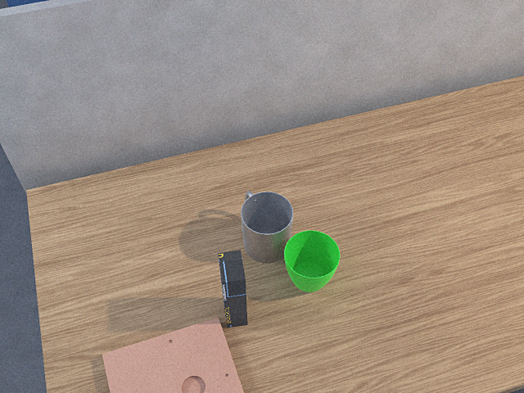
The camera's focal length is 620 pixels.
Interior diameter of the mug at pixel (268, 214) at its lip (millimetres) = 89
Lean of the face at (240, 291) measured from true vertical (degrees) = 0
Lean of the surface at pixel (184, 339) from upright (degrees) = 90
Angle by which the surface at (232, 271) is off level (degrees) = 0
